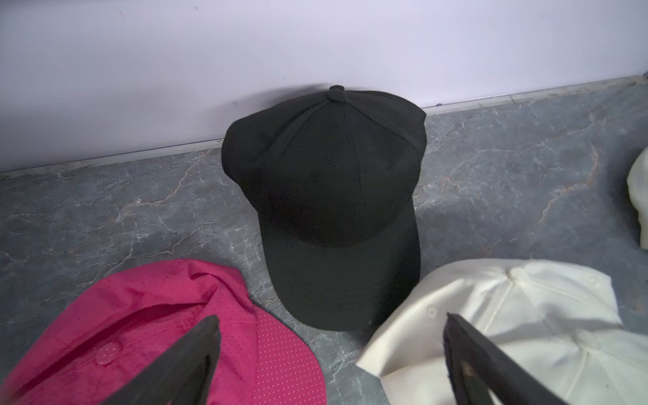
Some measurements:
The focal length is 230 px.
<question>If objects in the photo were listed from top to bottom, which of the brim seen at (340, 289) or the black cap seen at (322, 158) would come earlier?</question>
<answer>the black cap</answer>
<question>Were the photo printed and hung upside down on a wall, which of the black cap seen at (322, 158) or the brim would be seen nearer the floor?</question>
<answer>the black cap</answer>
